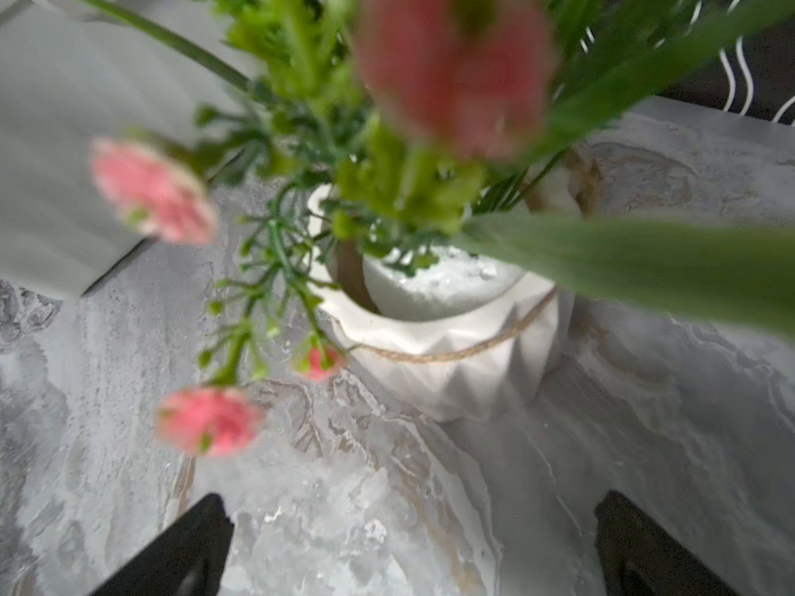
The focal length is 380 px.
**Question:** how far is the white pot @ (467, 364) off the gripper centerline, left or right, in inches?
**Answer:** The lateral offset of the white pot from the gripper fingertips is 0.5 in to the right.

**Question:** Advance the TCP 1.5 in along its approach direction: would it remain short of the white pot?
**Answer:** no

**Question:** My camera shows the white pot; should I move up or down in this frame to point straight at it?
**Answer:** From the wrist cam's viewpoint, getting the tool on the white pot means going up.

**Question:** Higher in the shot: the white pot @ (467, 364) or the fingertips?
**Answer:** The white pot @ (467, 364) is higher in the shot.

